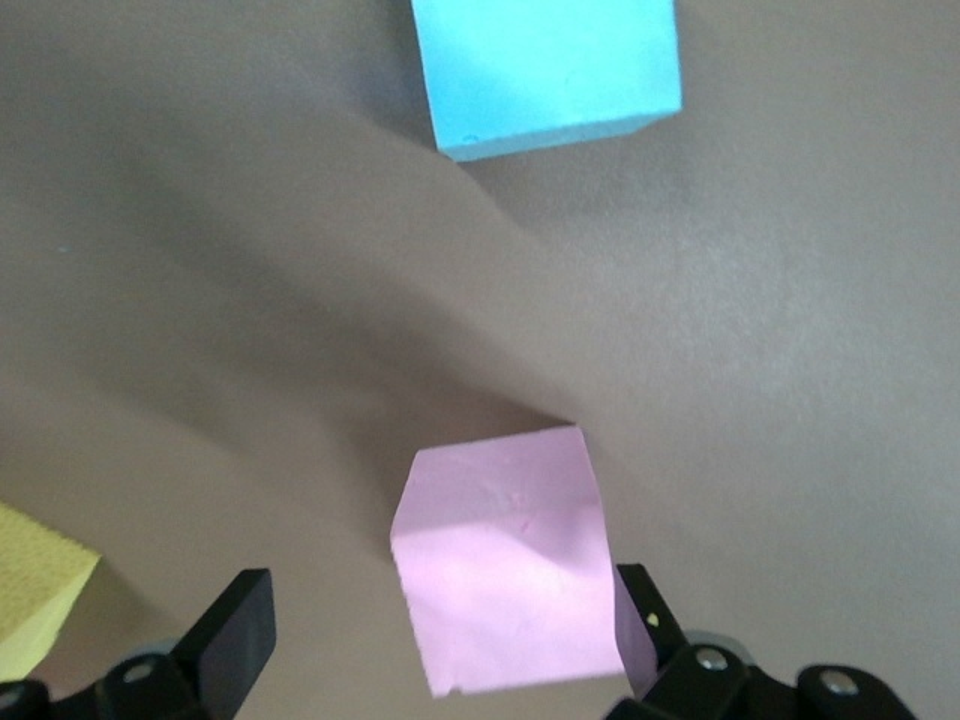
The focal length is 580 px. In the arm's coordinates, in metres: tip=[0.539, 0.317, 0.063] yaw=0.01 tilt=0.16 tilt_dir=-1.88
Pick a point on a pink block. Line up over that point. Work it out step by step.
Pink block: pixel (503, 555)
Going straight down, the gripper lands at: (448, 557)
Offset right in the picture ≈ 0.017 m
Offset up in the picture ≈ 0.001 m
Picture right, in the arm's axes = (cos(yaw), sin(yaw)) = (cos(0.01), sin(0.01)) = (1.000, 0.010)
Picture up, in the arm's axes = (-sin(yaw), cos(yaw)) = (-0.010, 1.000)
Move = offset right * picture right + offset up * picture up = 0.017 * (1.000, 0.010) + 0.001 * (-0.010, 1.000) = (0.017, 0.001) m
New position = tip + move = (0.539, 0.317) + (0.017, 0.001) = (0.556, 0.318) m
Distance to move = sqrt(0.017^2 + 0.001^2) = 0.017 m
Lined up to begin with (within 0.02 m)? 0.017 < 0.02, so yes
